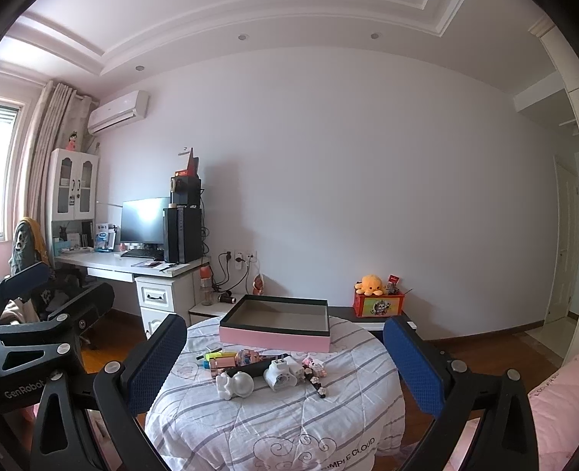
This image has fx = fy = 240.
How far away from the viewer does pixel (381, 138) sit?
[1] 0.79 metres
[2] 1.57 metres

[2]

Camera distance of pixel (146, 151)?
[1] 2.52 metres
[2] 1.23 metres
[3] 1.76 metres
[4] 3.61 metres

[3]

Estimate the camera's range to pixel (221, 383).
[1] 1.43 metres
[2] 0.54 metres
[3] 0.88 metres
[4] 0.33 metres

[4]

